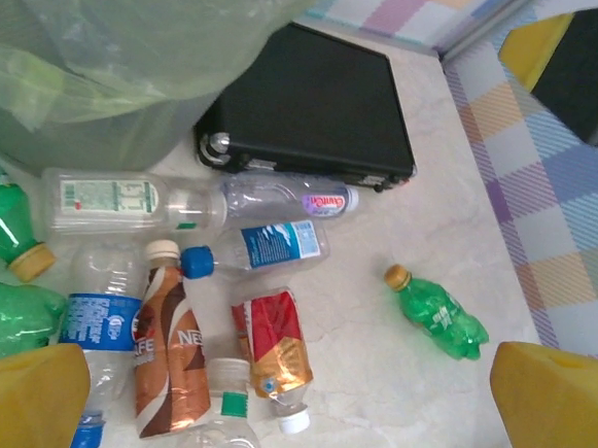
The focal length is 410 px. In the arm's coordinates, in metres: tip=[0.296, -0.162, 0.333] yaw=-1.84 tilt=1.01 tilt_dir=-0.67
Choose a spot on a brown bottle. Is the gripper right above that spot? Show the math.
Brown bottle: pixel (173, 399)
Where the gripper would land: (100, 390)
Gap right in the image: about 0.051 m
Gap up in the image: about -0.006 m
Image right, in the arm's axes = (cos(yaw), sin(yaw)) = (cos(-1.84), sin(-1.84)) = (-0.266, -0.964)
Image up, in the arm's axes = (-sin(yaw), cos(yaw)) = (0.964, -0.266)
Move = gap right * image right + gap up * image up = 0.051 * (-0.266, -0.964) + (-0.006) * (0.964, -0.266) = (-0.019, -0.048) m
Goal = tip + move = (0.296, -0.162) + (-0.019, -0.048) = (0.277, -0.210) m
Distance to move = sqrt((-0.019)^2 + (-0.048)^2) = 0.052 m
Lined up (within 0.02 m)? 0.052 >= 0.02, so no
